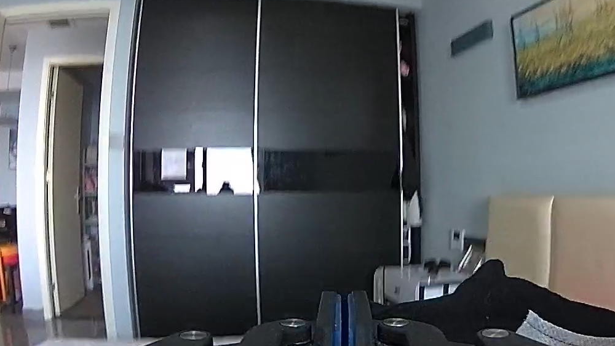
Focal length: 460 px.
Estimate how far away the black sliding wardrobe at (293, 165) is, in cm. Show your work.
Actual size ≈ 165.9 cm
Endpoints: (132, 165), (398, 165)
Size in pixels = 398 - 132 = 266 px
Depth = focal length * actual size / size in pixels = 460 * 165.9 / 266 = 286.9 cm
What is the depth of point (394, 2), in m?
2.911
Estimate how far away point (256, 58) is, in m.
2.687
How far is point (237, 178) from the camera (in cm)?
266.3
